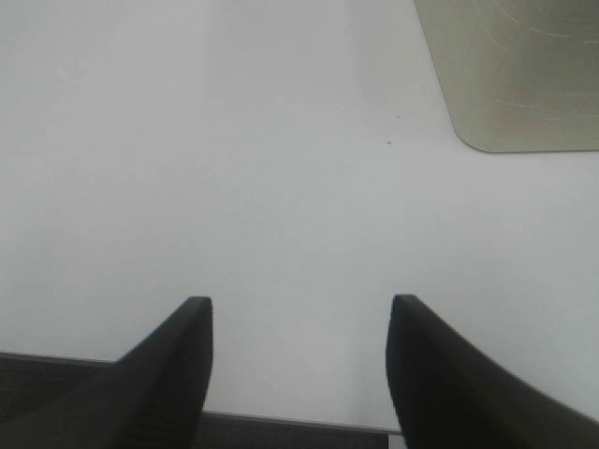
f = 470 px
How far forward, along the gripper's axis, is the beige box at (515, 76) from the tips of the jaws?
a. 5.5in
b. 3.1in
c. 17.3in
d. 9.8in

d

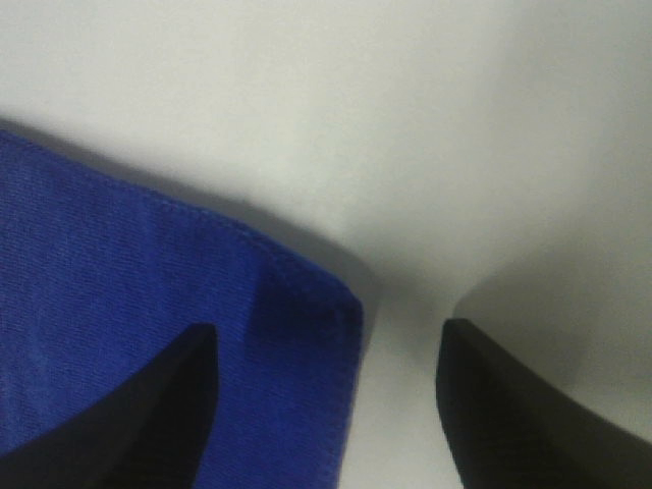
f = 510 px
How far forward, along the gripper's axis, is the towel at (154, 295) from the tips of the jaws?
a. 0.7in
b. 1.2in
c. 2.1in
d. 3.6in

b

